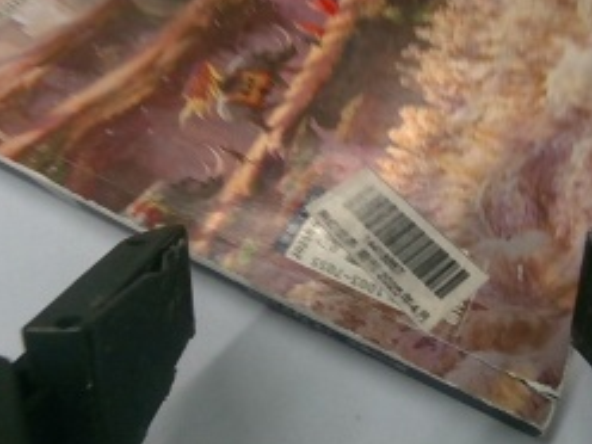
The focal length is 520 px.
What depth would a depth sensor at the camera report for point (247, 373)? Tell me briefly.
Answer: The camera depth at point (247, 373) is 0.107 m.
distance from the magazine located at (330, 120) to point (103, 232)? Use a full sentence.
Answer: Going straight from the magazine located at (330, 120) to point (103, 232) covers 0.063 m.
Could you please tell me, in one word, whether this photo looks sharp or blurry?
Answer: Blurry
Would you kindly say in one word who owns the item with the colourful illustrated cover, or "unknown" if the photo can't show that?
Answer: Unknown
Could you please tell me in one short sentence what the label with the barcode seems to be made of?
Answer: It seems to be made of paper.
What depth does the camera see the magazine located at (330, 120) at? Use a full sentence.
Answer: The estimated depth of the magazine located at (330, 120) from the camera is 0.135 m.
